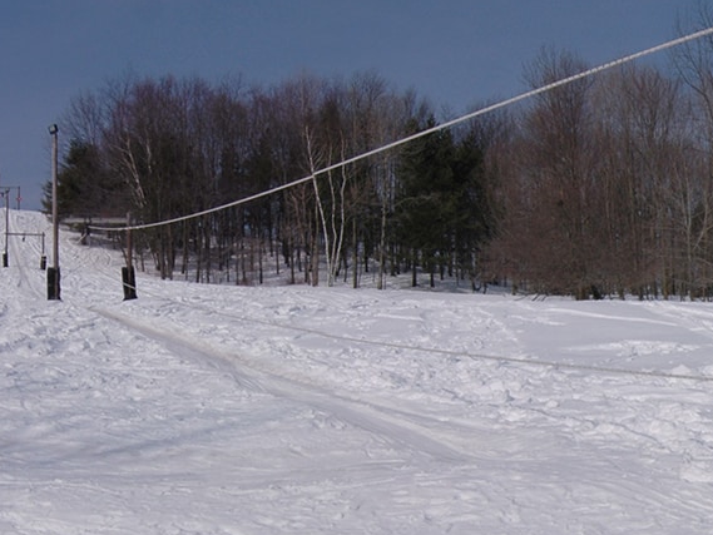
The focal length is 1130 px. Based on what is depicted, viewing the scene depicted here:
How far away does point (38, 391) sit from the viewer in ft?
37.7

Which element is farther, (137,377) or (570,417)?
(137,377)

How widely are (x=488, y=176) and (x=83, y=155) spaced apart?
22.2m

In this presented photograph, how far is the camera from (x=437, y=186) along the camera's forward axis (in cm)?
5129

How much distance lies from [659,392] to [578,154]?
102 feet

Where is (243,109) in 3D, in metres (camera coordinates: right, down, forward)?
(-5.69, -7.88, 56.86)

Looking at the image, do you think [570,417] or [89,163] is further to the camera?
[89,163]

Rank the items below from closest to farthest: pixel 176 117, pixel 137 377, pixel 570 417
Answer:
pixel 570 417
pixel 137 377
pixel 176 117

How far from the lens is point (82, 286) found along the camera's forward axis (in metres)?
32.6

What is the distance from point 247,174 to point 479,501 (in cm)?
4903

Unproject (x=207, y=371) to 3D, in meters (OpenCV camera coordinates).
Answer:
(-1.73, 1.21, 12.99)

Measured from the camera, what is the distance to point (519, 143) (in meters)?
44.9

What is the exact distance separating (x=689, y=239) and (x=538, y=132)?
23.4 feet

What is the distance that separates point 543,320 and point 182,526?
46.2ft

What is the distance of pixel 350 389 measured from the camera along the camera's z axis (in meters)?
12.4

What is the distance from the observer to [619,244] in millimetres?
40560

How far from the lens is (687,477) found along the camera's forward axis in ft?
26.4

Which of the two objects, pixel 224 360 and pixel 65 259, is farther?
pixel 65 259

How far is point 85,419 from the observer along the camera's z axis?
10.1m

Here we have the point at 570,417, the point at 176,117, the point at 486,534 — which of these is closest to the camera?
the point at 486,534

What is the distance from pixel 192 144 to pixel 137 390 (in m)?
43.6

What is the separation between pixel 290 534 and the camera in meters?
6.40

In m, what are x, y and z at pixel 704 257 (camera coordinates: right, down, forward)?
(13.58, -0.37, 44.23)
